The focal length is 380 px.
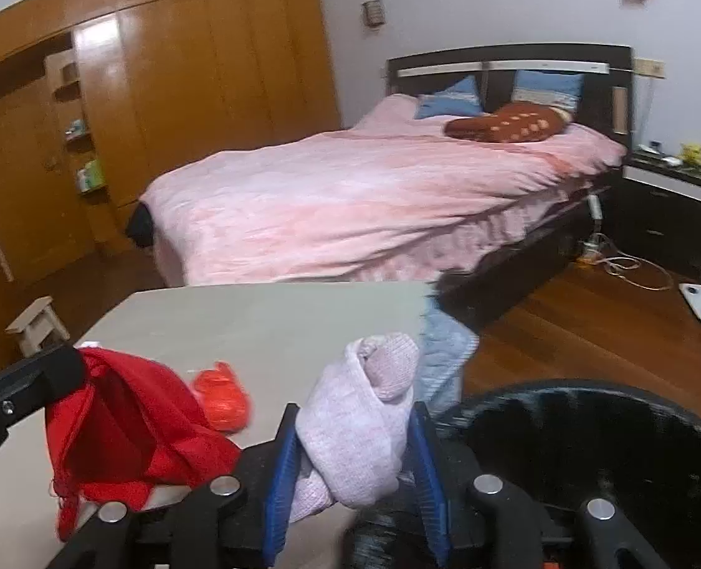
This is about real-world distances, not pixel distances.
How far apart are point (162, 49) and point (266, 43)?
0.962 metres

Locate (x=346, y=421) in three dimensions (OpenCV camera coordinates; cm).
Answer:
(-0.1, 3.5, 9.5)

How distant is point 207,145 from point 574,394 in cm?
338.8

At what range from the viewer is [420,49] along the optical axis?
8.196 ft

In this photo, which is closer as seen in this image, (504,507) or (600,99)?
(504,507)

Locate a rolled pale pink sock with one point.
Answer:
(361, 426)

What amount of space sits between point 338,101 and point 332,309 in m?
3.658

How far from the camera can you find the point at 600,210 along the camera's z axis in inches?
55.81

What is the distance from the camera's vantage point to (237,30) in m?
2.786

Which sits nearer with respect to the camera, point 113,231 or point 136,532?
point 136,532

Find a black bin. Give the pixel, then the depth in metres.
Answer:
(635, 451), 0.250 metres

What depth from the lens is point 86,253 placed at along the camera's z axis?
309.3 cm

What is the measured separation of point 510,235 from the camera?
1.159 m

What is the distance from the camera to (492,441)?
293 mm

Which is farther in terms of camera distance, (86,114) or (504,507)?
(86,114)

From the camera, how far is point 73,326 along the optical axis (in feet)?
5.984

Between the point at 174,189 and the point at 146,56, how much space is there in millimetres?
2023

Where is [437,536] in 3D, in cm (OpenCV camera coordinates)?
(1.8, 5.2, 6.6)

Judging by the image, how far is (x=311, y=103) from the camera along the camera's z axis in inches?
137.09
